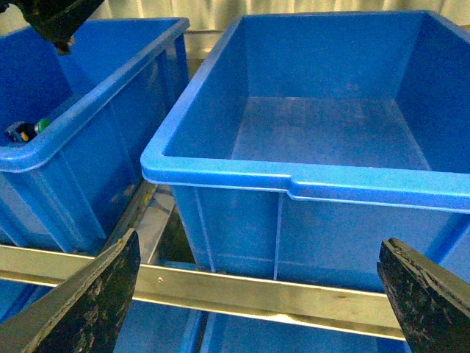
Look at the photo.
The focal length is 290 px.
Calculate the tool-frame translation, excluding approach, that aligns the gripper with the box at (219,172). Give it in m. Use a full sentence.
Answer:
The sideways and vertical offset from the gripper's axis to the box at (219,172) is 0.02 m to the left and 0.03 m down.
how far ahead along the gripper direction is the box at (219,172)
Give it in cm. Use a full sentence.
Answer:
The approach-axis offset between the TCP and the box at (219,172) is 11 cm.
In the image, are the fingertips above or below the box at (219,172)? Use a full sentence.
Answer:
In the image, the fingertips are below the box at (219,172).
